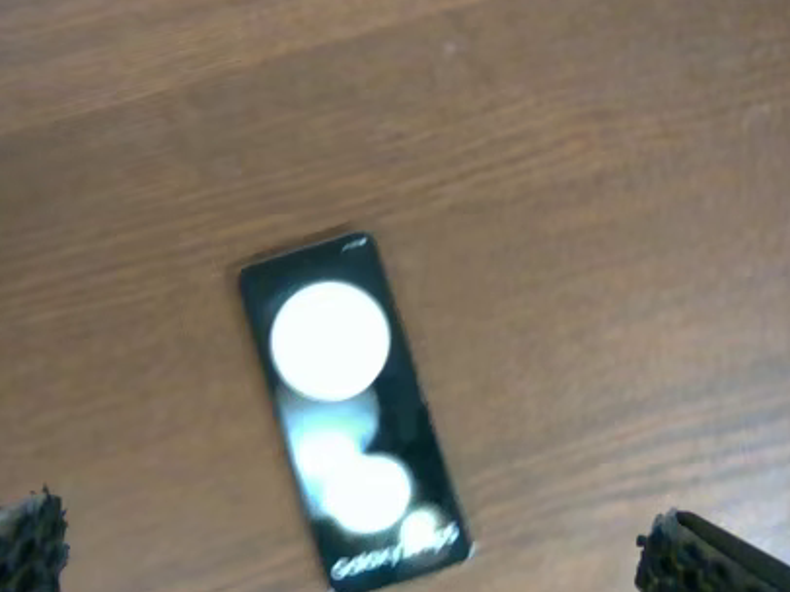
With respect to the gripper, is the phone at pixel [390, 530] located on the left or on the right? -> Right
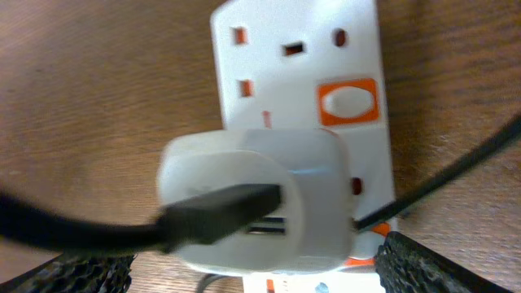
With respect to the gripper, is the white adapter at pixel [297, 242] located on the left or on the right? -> Right
